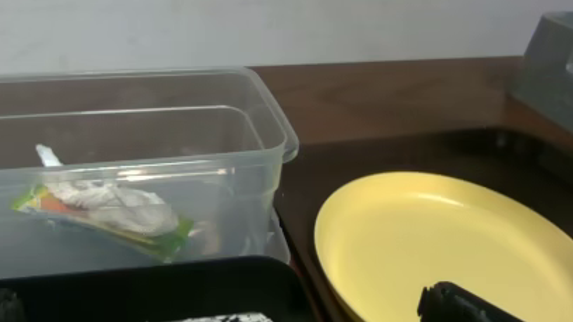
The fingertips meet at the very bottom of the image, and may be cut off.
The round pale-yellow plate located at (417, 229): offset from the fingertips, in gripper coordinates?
right: 0.152 metres, down: 0.137 metres and forward: 0.216 metres
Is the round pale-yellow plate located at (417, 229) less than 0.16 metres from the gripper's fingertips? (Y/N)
N
